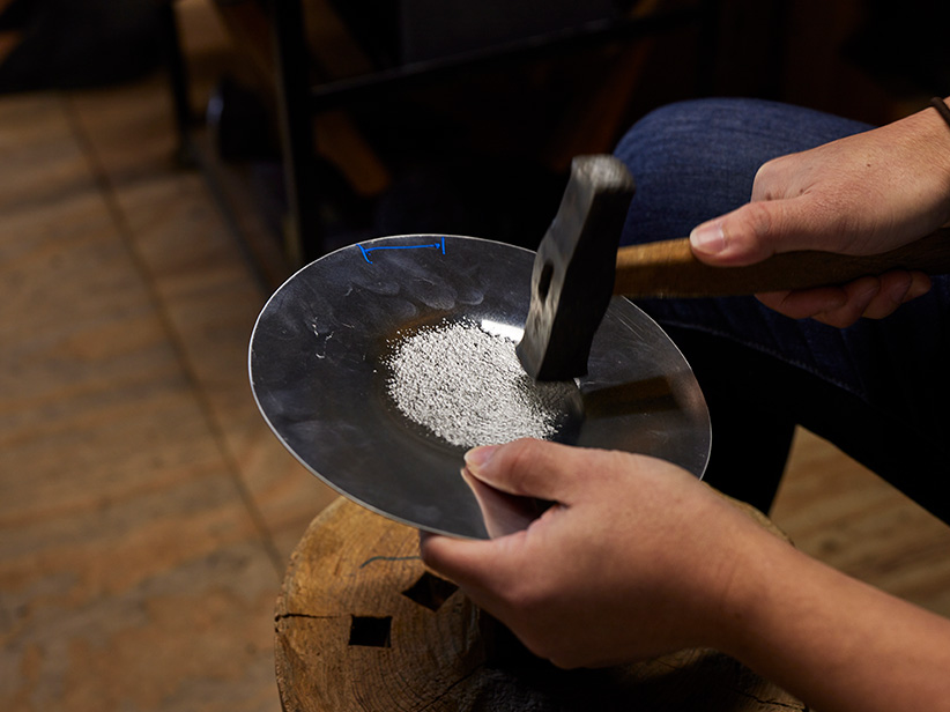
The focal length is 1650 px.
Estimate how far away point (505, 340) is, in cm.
81.6
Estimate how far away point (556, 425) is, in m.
0.776
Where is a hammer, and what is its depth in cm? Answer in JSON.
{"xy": [683, 275], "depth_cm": 77.8}
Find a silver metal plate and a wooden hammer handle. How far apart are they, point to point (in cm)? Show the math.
Silver metal plate: pixel (432, 294), depth ≈ 82.5 cm
Wooden hammer handle: pixel (836, 269), depth ≈ 81.8 cm
Gap in the image plane ≈ 20.0 cm
Depth gap = 82.5 - 81.8 = 0.7 cm
Total distance = √(gap in the image plane² + depth gap²) = √(20.0² + 0.7²) = 20.0 cm
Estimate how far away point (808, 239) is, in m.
0.791
